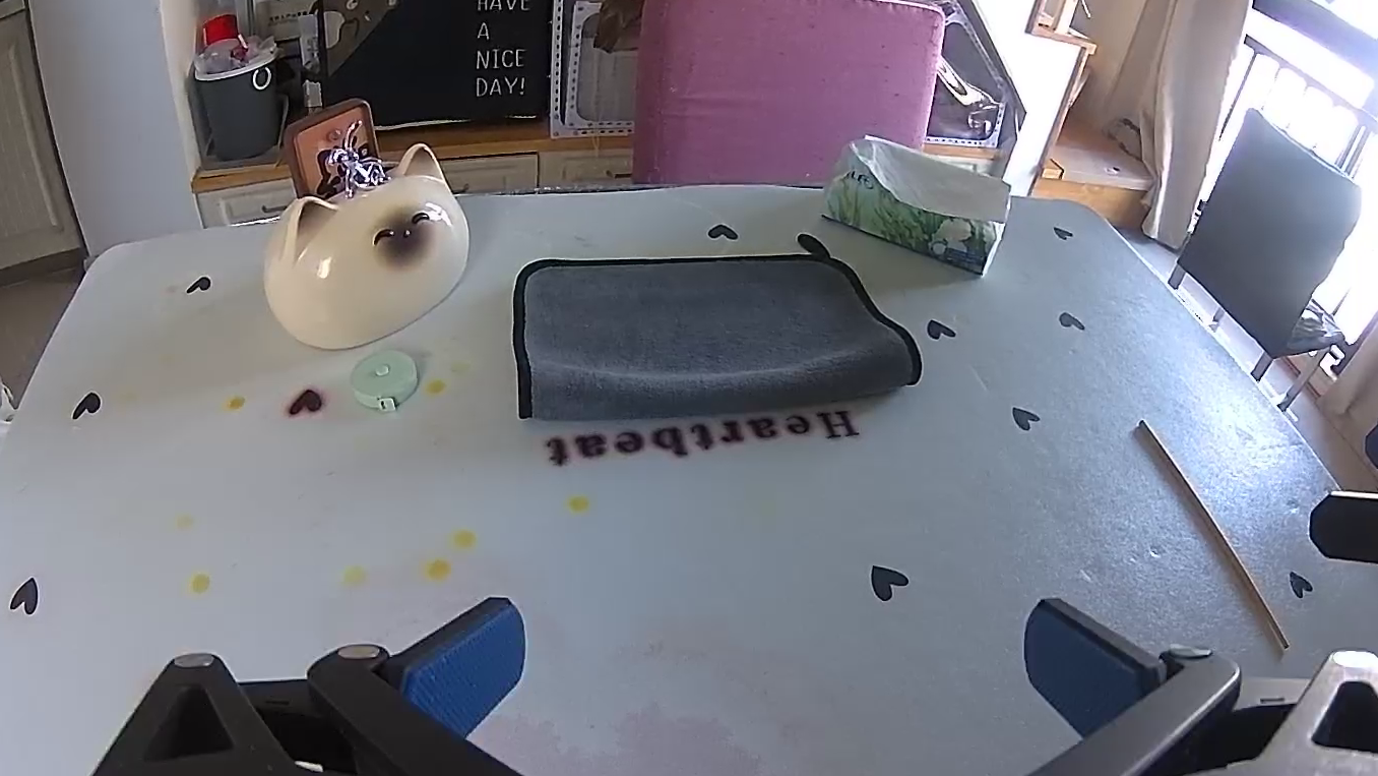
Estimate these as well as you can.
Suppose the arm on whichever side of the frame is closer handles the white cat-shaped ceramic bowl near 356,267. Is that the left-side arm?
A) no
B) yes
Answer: B
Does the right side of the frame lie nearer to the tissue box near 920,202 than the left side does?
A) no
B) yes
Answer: B
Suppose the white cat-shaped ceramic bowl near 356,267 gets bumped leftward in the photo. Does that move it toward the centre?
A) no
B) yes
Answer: A
